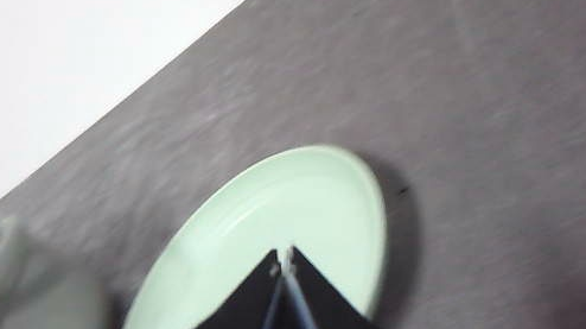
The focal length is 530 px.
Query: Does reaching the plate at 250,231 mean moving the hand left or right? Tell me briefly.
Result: left
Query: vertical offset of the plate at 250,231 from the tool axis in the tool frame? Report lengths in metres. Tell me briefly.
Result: The gripper should go 0.108 metres down.
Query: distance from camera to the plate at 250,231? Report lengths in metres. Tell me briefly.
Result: Around 0.370 metres.
